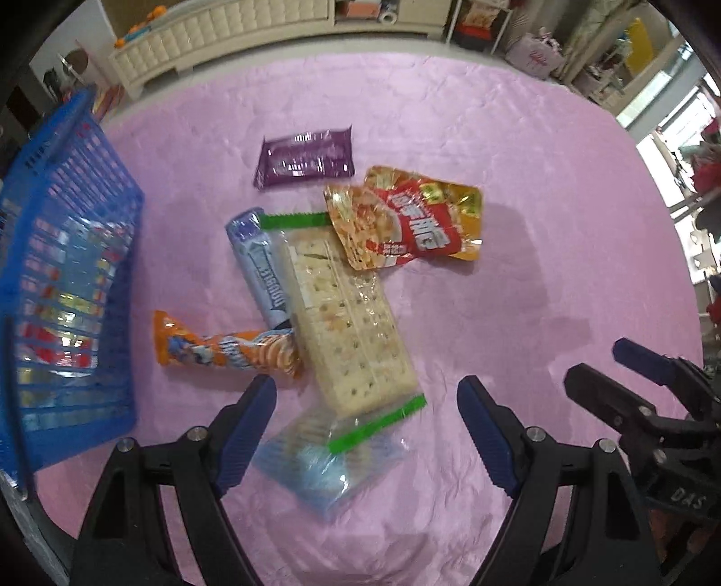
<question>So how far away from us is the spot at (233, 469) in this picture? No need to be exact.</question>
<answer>6 cm.</answer>
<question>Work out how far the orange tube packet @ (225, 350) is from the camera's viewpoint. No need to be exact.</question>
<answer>12 cm.</answer>
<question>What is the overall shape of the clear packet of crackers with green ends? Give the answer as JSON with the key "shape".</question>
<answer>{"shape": "rectangular"}</answer>
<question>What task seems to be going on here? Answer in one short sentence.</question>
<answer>A gripper seems to be picking up packaged snacks from a table, perhaps to sort them into a basket.</answer>
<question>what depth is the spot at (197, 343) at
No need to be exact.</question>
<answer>12 cm.</answer>
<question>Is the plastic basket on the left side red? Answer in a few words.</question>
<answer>No, it's blue.</answer>
